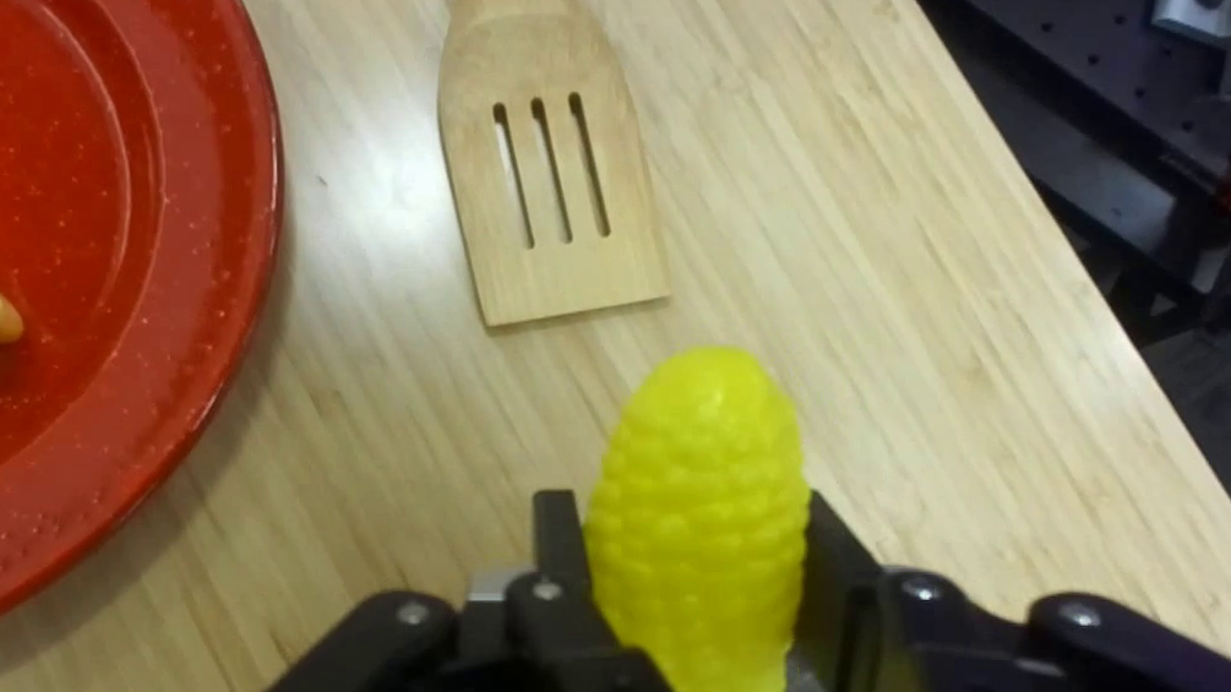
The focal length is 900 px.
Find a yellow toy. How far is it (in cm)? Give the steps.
Position in the image: (695, 530)
Edges: (586, 532), (804, 553)
Size in pixels = sqrt((804 - 586)**2 + (553 - 532)**2) = 219 px
Real size ~ 3.7 cm
Depth = focal length * real size / size in pixels = 900 * 3.7 / 219 = 15.2 cm
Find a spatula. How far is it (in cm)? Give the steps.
Position in the image: (542, 142)
Edges: (449, 169), (638, 128)
Size in pixels = sqrt((638 - 449)**2 + (169 - 128)**2) = 193 px
Real size ~ 5.9 cm
Depth = focal length * real size / size in pixels = 900 * 5.9 / 193 = 27.5 cm
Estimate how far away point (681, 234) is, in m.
0.277
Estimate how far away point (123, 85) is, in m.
0.257
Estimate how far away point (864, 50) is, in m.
0.294
